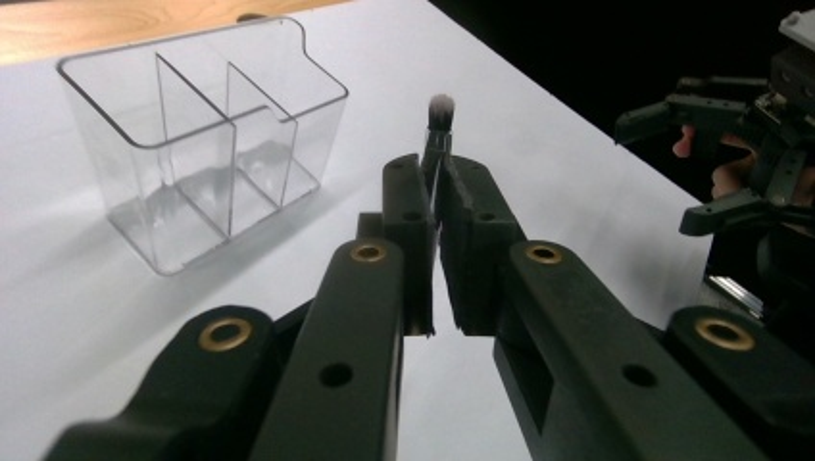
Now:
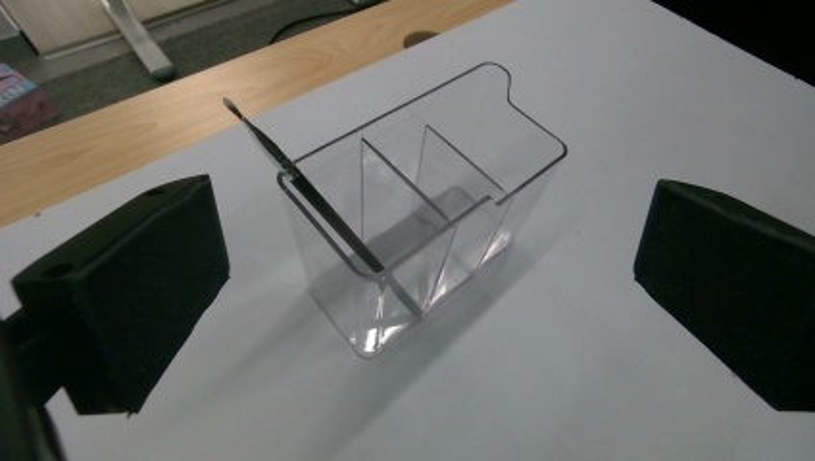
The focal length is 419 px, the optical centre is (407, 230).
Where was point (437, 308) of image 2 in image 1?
[243, 235]
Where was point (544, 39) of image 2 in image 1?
[367, 37]
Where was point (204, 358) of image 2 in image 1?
out of view
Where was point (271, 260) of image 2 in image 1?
[66, 188]
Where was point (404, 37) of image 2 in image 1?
[238, 16]
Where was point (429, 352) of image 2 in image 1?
[231, 270]
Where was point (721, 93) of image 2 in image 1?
[502, 97]
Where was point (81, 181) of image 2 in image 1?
out of view
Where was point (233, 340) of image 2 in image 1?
[8, 259]
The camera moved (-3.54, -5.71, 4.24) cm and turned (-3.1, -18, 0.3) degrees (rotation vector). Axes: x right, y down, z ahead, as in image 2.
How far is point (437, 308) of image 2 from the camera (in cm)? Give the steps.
Match in image 1: (243, 235)
Lens distortion: small
Without the rotation = (243, 235) rotated by (3.1, 18, -0.3) degrees = (382, 213)
Parallax in y = 213 - 308 = -95 px
Pixels from centre = 213 - 230 = -17 px
Depth = (focal length · move down - pixels from centre · move ahead) / parallax = (419 · (-5.71) - (-17) · 4.24) / (-95) = (-2392.49 - (-72.08)) / (-95) = -2320.41 / (-95) = 24.4 cm
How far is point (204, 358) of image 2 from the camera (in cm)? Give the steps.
Match in image 1: out of view, so can't triangulate
Depth by eye ≈ 22.0 cm
